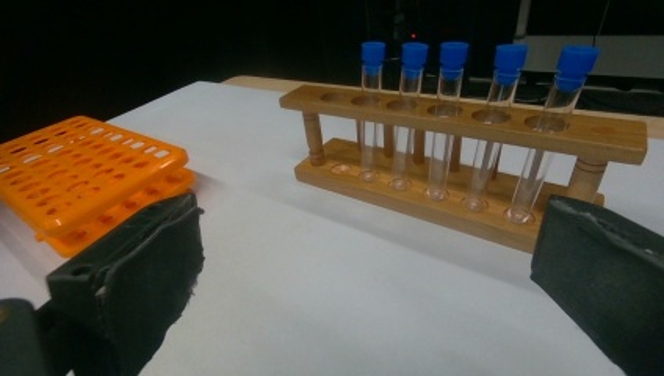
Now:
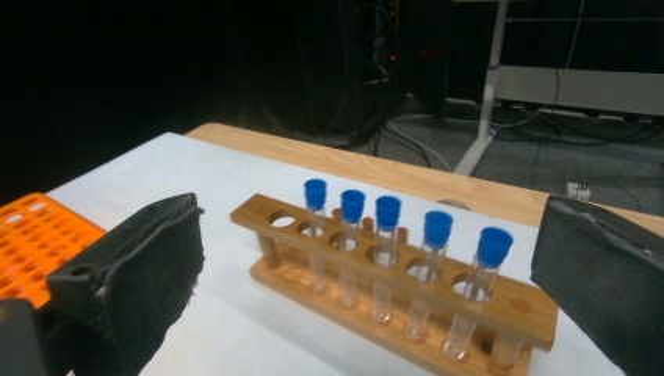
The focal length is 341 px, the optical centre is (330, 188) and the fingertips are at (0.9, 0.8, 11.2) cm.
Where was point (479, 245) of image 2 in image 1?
[559, 62]
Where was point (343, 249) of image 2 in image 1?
[403, 109]
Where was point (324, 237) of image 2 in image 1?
[381, 104]
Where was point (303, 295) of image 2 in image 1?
[352, 183]
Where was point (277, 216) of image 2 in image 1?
[329, 96]
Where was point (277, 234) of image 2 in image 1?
[331, 106]
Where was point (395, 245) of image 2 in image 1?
[456, 102]
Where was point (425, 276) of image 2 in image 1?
[493, 120]
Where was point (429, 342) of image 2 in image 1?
[491, 211]
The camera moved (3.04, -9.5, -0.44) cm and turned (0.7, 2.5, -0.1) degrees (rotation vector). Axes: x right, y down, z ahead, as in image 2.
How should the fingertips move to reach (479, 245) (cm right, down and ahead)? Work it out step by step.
Match in image 1: (559, 62)
Lens distortion: small
Corrected for the turn = (559, 62) rotated by (-0.7, -2.5, 0.1) degrees = (537, 70)
Parallax in y = 70 - 245 = -175 px
Pixels from centre = 70 - 188 = -118 px
Depth = (focal length * move down - pixels from centre * move ahead) / parallax = (341 * (-9.5) - (-118) * (-0.44)) / (-175) = (-3239.5 - 51.92) / (-175) = -3291.42 / (-175) = 18.8 cm
Right of the camera = (x - centre x) * depth / focal length = (479 - 330) * 18.8 / 341 = 8.2 cm
Down from the camera = (y - centre y) * depth / focal length = (245 - 188) * 18.8 / 341 = 3.1 cm
Offset = (right, down, depth) - fingertips = (8.2, 3.1, 18.8) - (0.9, 0.8, 11.2) = (7.3, 2.3, 7.6) cm
Is that point where the fingertips would close? no
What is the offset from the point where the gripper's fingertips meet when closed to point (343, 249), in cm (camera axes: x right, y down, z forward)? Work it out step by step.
Match in image 1: (403, 109)
Lens distortion: small
Corrected for the turn = (403, 109) rotated by (-0.7, -2.5, 0.1) degrees = (388, 114)
Parallax in y = 114 - 249 = -135 px
Pixels from centre = 114 - 188 = -74 px
Depth = (focal length * move down - pixels from centre * move ahead) / parallax = (341 * (-9.5) - (-74) * (-0.44)) / (-135) = (-3239.5 - 32.56) / (-135) = -3272.06 / (-135) = 24.2 cm
Right of the camera = (x - centre x) * depth / focal length = (343 - 330) * 24.2 / 341 = 0.9 cm
Down from the camera = (y - centre y) * depth / focal length = (249 - 188) * 24.2 / 341 = 4.3 cm
Offset = (right, down, depth) - fingertips = (0.9, 4.3, 24.2) - (0.9, 0.8, 11.2) = (0.0, 3.5, 13.0) cm
Is that point where the fingertips would close? no
